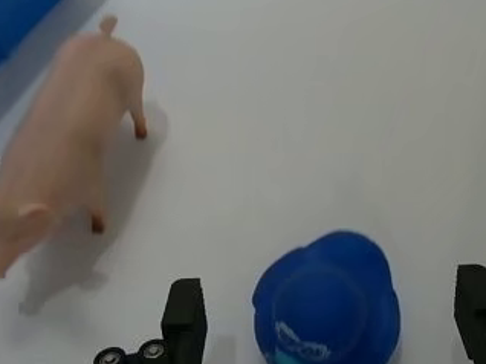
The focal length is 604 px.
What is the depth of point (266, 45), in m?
0.286
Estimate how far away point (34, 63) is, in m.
0.264
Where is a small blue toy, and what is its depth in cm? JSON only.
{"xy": [326, 317], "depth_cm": 16.7}
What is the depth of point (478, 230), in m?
0.230
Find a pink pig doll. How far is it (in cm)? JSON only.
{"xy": [58, 152], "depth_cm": 18.4}
